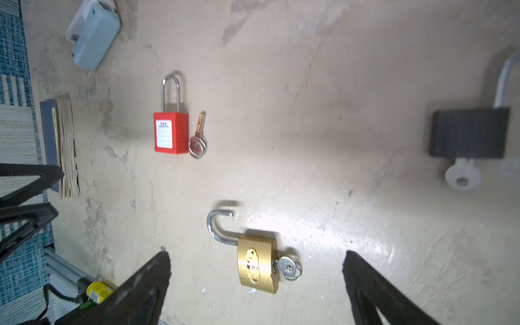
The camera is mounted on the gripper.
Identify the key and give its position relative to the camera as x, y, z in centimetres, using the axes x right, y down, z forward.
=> -7.0, -1.7, 21.6
